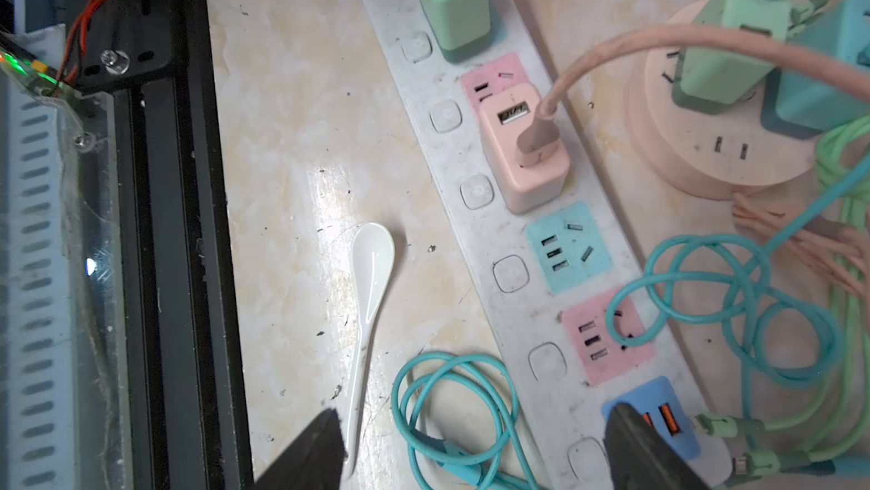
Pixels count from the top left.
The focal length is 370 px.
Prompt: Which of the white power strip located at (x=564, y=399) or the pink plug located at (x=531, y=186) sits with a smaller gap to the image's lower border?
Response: the white power strip

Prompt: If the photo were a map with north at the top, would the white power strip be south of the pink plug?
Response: yes

